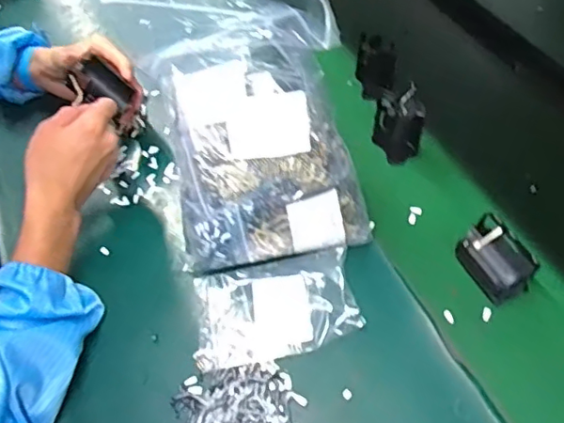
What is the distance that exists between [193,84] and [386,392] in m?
0.316

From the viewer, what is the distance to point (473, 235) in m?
0.520

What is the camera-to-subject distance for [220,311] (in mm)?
518

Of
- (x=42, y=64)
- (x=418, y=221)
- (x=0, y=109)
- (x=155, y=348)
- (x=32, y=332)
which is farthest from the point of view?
(x=0, y=109)

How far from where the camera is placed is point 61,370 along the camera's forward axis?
47.3 cm

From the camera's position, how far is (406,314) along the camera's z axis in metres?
0.497

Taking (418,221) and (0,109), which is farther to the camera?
(0,109)

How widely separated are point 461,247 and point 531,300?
3.01 inches

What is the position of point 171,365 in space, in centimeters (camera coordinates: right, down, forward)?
(-9.8, 13.6, 49.6)

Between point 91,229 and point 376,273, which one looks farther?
point 91,229

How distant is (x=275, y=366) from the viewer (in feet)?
1.591

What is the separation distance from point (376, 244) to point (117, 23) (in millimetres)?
522

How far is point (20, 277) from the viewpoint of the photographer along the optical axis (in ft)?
1.558

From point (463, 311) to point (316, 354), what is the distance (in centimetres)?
14.3

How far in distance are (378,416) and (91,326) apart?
26.5 centimetres

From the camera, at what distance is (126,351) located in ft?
1.681

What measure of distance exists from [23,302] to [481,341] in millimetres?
396

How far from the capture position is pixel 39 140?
51.6 cm

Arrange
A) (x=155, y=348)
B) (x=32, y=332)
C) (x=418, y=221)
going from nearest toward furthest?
1. (x=32, y=332)
2. (x=155, y=348)
3. (x=418, y=221)

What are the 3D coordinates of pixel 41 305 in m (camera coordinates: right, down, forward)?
(-0.200, 0.078, 0.466)

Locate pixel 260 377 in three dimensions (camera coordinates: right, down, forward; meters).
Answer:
(-0.018, 0.142, 0.478)

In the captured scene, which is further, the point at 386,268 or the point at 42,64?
the point at 42,64

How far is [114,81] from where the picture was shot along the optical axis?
0.612m
